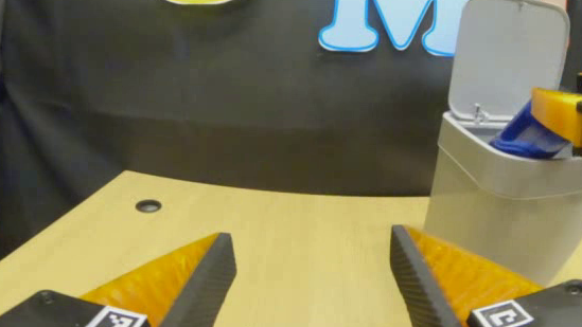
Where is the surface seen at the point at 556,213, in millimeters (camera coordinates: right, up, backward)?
(288, -84, -292)

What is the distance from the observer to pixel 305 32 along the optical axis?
2.070 ft

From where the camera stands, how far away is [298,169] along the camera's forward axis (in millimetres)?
771

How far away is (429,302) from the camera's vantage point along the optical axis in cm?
9.2

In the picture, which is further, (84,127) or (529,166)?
(84,127)

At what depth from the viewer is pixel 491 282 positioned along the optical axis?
9.6 centimetres

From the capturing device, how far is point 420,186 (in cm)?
79.3

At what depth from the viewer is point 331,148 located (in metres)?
0.743

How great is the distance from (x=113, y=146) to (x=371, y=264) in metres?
0.647

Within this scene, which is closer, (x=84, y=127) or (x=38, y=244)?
(x=38, y=244)

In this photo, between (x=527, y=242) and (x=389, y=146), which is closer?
(x=527, y=242)

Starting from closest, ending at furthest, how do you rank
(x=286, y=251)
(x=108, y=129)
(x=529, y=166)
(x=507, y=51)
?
(x=529, y=166)
(x=507, y=51)
(x=286, y=251)
(x=108, y=129)

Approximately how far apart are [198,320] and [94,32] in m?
0.768

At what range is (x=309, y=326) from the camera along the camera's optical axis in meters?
0.414

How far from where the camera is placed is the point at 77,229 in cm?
55.4

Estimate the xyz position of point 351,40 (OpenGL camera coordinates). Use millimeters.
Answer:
(121, 275, -625)

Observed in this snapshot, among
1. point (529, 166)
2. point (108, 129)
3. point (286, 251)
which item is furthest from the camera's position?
point (108, 129)

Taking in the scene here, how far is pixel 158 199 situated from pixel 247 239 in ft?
0.782

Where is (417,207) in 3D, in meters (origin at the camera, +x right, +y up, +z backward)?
(0.273, -0.122, -0.710)

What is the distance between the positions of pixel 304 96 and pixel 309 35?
14.5 cm

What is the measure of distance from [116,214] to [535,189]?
0.695 m

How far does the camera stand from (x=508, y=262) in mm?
327

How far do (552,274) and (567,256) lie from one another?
3.7 cm
